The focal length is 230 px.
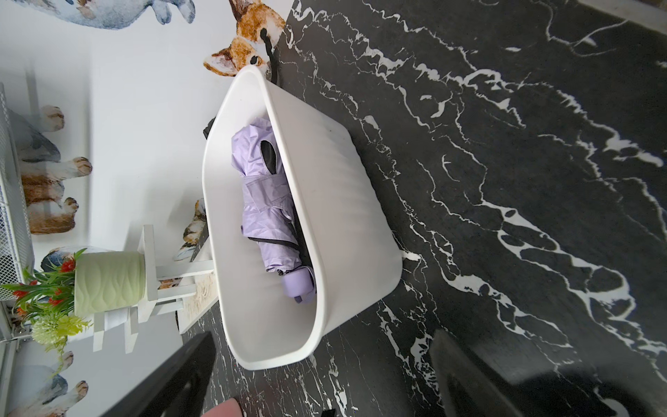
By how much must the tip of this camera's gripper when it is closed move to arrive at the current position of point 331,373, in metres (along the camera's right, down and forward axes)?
(0.010, 0.155, 0.224)

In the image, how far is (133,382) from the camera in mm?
764

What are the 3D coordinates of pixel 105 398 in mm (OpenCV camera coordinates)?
(-666, 535, 712)

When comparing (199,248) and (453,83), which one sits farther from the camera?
(199,248)

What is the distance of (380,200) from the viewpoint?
0.27m

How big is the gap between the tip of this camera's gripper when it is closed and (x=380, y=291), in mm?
124

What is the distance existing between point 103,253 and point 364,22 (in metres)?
0.56

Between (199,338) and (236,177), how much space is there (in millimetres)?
262

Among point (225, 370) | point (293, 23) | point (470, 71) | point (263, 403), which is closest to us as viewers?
point (470, 71)

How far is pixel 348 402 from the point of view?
296 mm

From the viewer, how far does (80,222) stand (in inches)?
21.62

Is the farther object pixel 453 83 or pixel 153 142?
pixel 153 142

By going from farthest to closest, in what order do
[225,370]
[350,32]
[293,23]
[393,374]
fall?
1. [225,370]
2. [293,23]
3. [350,32]
4. [393,374]

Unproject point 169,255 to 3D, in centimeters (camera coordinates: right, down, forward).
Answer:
(-50.7, 13.6, 76.8)

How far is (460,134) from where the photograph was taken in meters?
0.21

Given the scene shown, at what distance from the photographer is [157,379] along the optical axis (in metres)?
0.07

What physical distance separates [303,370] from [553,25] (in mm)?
451

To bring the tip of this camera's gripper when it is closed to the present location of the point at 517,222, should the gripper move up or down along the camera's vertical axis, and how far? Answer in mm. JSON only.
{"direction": "up", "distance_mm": 43}

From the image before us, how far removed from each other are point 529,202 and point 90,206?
0.78 metres

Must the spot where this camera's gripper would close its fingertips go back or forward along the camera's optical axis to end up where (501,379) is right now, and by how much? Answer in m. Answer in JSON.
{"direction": "back", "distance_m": 0.024}

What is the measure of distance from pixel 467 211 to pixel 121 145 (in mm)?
614

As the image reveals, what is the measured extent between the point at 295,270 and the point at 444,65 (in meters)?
0.24

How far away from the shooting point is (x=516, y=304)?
7.12 inches

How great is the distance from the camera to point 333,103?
32.9cm

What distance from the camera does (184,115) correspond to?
49.0cm

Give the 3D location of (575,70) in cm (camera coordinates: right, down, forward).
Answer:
(17.4, -9.0, 16.1)

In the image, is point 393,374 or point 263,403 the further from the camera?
point 263,403
